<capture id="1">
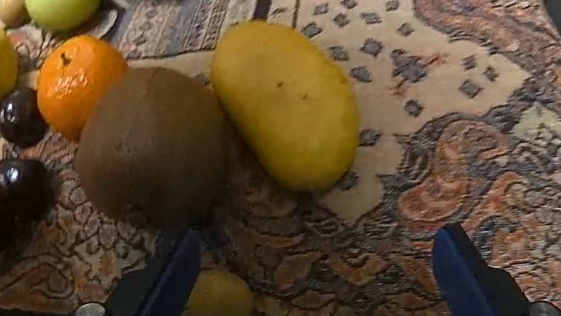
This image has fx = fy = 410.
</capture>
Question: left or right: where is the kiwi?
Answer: left

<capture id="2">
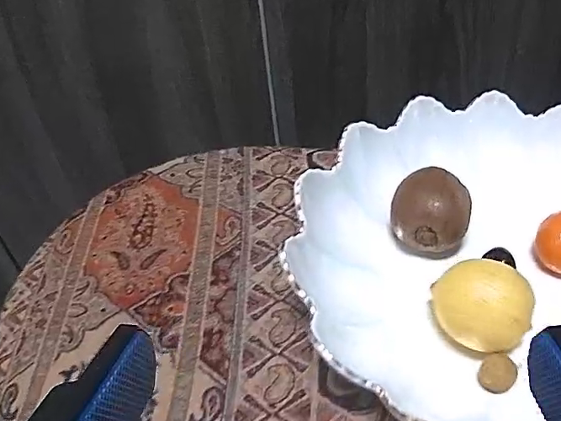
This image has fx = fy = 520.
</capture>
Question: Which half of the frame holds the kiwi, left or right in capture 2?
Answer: right

